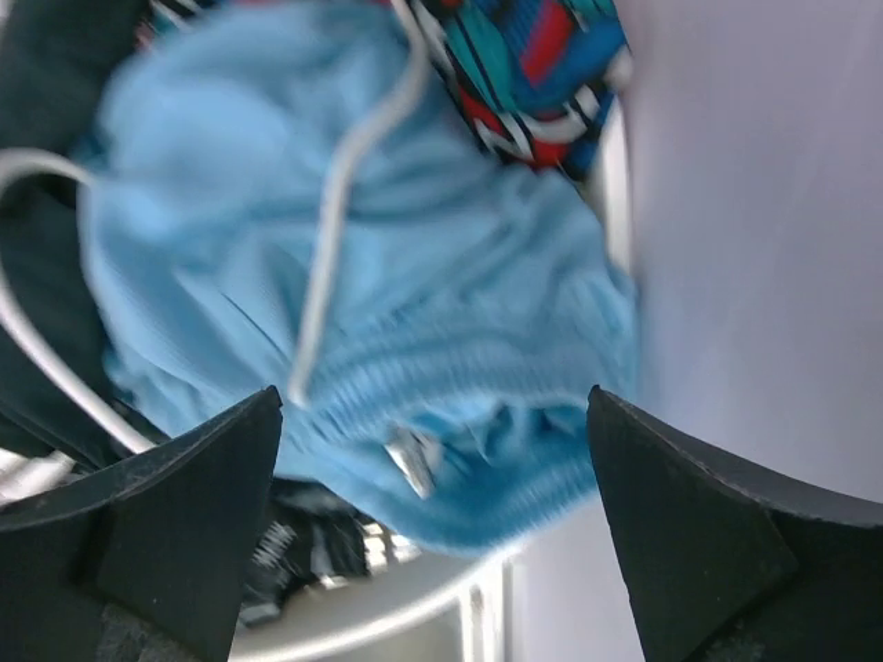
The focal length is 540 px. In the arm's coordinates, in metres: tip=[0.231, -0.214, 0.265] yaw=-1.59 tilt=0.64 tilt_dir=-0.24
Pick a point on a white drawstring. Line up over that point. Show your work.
White drawstring: pixel (403, 99)
Going straight down, the gripper lands at: (402, 335)
Gap right in the picture ≈ 0.002 m
Gap up in the picture ≈ 0.092 m
Picture right, in the arm's axes = (cos(yaw), sin(yaw)) = (cos(-1.59), sin(-1.59)) = (-0.019, -1.000)
Picture up, in the arm's axes = (-sin(yaw), cos(yaw)) = (1.000, -0.019)
Move = gap right × picture right + gap up × picture up = 0.002 × (-0.019, -1.000) + 0.092 × (1.000, -0.019) = (0.092, -0.004) m
Goal = tip + move = (0.231, -0.214) + (0.092, -0.004) = (0.323, -0.218) m
Distance to move = √(0.092² + (-0.004)²) = 0.092 m
Lined up to begin with (within 0.02 m)? 0.092 ≥ 0.02, so no
